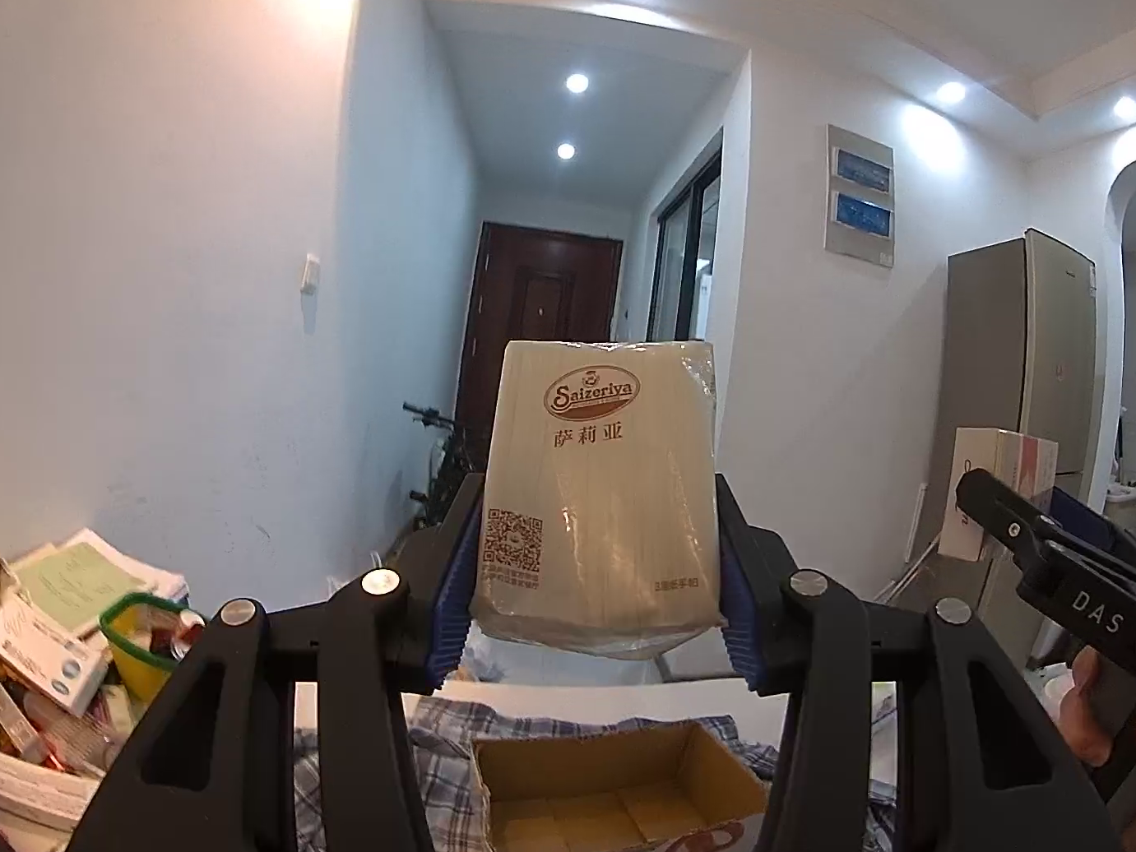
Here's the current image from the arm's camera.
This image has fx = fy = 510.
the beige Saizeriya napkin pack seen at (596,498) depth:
0.09 meters
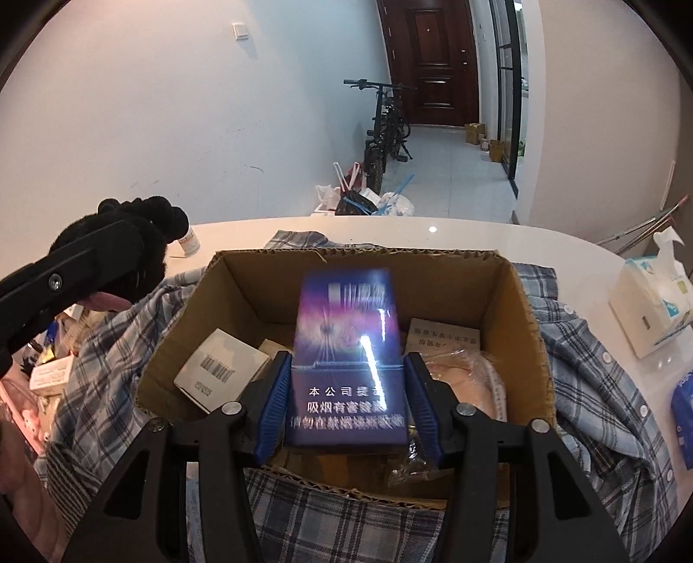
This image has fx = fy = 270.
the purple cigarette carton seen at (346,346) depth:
0.11 meters
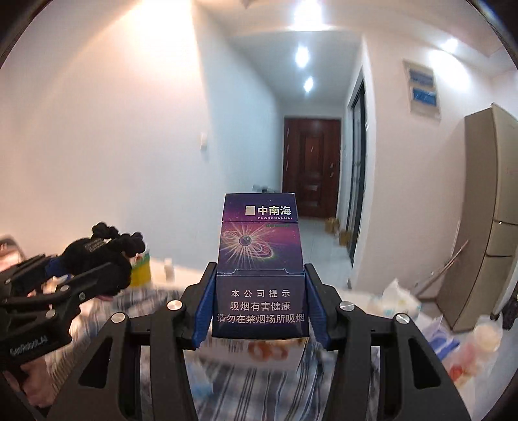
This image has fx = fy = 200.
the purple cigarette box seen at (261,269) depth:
0.10 meters
